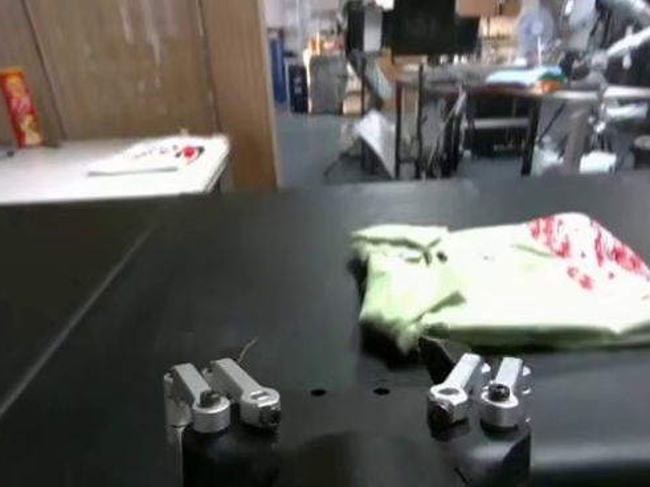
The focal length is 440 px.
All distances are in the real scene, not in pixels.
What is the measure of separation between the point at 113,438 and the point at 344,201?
489 millimetres

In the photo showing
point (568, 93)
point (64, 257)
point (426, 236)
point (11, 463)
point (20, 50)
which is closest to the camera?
point (11, 463)

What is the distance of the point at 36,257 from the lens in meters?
0.56

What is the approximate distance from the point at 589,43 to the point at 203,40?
238.9 cm

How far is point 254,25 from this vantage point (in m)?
1.06

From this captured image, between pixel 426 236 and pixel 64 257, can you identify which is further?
pixel 64 257

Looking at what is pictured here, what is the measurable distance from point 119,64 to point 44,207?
824 mm

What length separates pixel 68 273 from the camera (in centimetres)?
52.1

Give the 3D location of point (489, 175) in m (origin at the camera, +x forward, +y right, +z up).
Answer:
(3.404, 1.285, 0.532)

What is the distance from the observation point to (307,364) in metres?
0.36

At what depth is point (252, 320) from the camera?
419mm

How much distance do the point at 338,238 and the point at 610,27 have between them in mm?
2913

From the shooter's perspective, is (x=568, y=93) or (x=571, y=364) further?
(x=568, y=93)

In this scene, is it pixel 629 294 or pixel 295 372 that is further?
pixel 629 294

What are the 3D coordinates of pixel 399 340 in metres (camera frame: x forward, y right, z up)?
(0.358, 0.061, -0.080)

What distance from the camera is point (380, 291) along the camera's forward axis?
0.40 meters

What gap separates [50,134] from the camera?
141.2 centimetres

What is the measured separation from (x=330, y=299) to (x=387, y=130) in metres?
3.34

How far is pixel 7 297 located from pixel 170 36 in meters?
1.16

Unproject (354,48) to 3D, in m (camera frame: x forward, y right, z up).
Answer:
(3.079, 0.206, 1.381)

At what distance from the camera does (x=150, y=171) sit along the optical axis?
0.93 metres

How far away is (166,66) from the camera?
4.613 feet

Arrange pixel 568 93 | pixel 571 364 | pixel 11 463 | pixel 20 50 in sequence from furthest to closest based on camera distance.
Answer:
pixel 568 93, pixel 20 50, pixel 571 364, pixel 11 463
